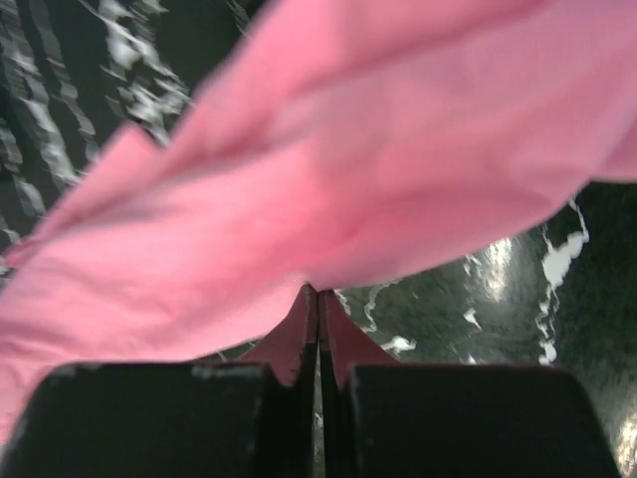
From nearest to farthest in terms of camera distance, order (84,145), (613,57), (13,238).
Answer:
1. (613,57)
2. (84,145)
3. (13,238)

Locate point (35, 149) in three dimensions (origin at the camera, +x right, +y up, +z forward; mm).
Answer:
(-211, 69, 282)

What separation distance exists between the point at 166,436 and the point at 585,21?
165mm

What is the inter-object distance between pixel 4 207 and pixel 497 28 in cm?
39.4

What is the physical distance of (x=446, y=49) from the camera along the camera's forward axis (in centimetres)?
14.6

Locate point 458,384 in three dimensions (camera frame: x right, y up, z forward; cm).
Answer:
(1.2, -1.2, 3.3)

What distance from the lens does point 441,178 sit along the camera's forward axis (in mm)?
168

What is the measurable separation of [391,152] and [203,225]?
0.11 m

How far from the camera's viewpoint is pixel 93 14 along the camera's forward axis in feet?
0.69

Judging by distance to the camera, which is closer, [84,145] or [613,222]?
[613,222]

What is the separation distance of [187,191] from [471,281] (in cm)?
15.5

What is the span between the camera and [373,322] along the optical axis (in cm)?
23.3

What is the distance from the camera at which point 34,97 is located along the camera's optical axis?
0.26 metres

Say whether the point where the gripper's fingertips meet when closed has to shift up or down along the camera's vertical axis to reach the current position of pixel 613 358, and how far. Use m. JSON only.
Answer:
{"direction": "down", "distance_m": 0.036}

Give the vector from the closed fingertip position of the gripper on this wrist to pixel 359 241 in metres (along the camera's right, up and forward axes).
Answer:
(0.020, 0.020, 0.040)

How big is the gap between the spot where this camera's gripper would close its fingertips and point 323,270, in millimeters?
50

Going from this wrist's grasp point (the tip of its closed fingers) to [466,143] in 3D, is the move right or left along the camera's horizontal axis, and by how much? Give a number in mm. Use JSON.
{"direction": "right", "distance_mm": 60}

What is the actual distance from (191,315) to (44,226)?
0.477 ft

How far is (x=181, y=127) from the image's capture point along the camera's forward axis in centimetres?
21.6

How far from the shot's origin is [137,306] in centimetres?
26.6

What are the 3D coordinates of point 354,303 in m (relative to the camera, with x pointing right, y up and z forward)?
(0.019, -0.035, 0.232)

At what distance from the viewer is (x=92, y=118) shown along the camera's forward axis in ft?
0.81

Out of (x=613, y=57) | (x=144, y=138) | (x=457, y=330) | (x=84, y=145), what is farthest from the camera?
(x=84, y=145)

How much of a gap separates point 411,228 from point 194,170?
0.12m

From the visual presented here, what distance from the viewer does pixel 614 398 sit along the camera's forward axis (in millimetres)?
194

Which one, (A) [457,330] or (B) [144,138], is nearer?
(A) [457,330]

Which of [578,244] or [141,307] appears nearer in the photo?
[578,244]
